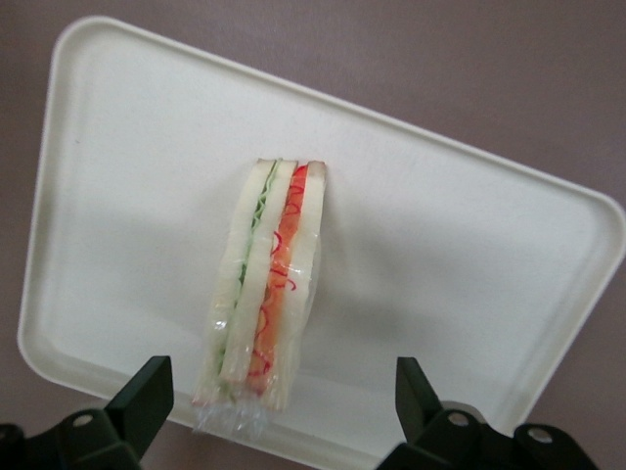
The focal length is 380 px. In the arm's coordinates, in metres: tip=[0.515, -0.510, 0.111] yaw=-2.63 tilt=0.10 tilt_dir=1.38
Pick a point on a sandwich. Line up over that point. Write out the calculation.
Sandwich: pixel (266, 285)
Going straight down, the gripper lands at: (297, 321)
Offset right in the image ~ -0.017 m
Offset up in the image ~ 0.020 m
Image right, in the arm's axes = (cos(yaw), sin(yaw)) = (cos(-2.63), sin(-2.63)) = (-0.872, -0.490)
Image up, in the arm's axes = (-sin(yaw), cos(yaw)) = (0.490, -0.872)
Move = offset right * image right + offset up * image up = -0.017 * (-0.872, -0.490) + 0.020 * (0.490, -0.872) = (0.025, -0.009) m
Target = tip + move = (0.515, -0.510) + (0.025, -0.009) = (0.540, -0.519) m
Distance to move = sqrt(0.025**2 + (-0.009)**2) = 0.027 m
Lined up before moving (within 0.02 m)? 0.027 >= 0.02, so no
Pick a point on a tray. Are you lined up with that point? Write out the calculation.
Tray: pixel (439, 256)
Going straight down, the gripper lands at: (297, 321)
Offset right in the image ~ 0.090 m
Offset up in the image ~ 0.016 m
Image right, in the arm's axes = (cos(yaw), sin(yaw)) = (cos(-2.63), sin(-2.63)) = (-0.872, -0.490)
Image up, in the arm's axes = (-sin(yaw), cos(yaw)) = (0.490, -0.872)
Move = offset right * image right + offset up * image up = 0.090 * (-0.872, -0.490) + 0.016 * (0.490, -0.872) = (-0.071, -0.058) m
Target = tip + move = (0.515, -0.510) + (-0.071, -0.058) = (0.444, -0.568) m
Distance to move = sqrt((-0.071)**2 + (-0.058)**2) = 0.092 m
Lined up (within 0.02 m)? 0.092 >= 0.02, so no
